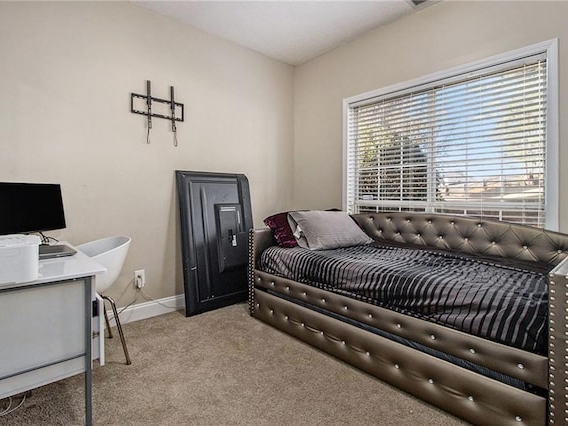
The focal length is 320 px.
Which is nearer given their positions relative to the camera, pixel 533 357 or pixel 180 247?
pixel 533 357

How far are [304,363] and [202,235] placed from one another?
143cm

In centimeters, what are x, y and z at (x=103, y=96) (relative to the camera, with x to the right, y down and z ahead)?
(-138, -89, 245)

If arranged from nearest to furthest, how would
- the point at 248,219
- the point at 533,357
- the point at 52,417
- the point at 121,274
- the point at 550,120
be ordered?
the point at 533,357
the point at 52,417
the point at 550,120
the point at 121,274
the point at 248,219

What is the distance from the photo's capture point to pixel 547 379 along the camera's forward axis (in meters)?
1.22

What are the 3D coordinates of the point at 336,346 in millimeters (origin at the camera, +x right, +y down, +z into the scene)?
(325, 828, 1996)

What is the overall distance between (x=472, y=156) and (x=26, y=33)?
128 inches

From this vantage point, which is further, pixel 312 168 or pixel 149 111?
pixel 312 168

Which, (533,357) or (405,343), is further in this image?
(405,343)

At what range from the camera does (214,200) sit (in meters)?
3.00

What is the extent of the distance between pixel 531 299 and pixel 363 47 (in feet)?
8.51

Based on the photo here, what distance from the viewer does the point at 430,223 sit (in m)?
2.57

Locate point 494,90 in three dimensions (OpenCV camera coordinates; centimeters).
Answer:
(152, -88, 232)

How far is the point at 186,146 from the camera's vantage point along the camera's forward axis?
2.93m

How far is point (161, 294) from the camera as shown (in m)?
2.83

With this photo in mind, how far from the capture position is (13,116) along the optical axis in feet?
6.87

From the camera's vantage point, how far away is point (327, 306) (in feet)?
6.89

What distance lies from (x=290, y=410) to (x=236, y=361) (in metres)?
0.55

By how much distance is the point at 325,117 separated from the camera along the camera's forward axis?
3.47 m

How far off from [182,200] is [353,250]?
4.96ft

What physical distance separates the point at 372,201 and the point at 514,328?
1.91 metres

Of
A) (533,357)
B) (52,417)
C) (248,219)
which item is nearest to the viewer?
(533,357)

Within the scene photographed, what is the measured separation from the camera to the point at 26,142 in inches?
84.4
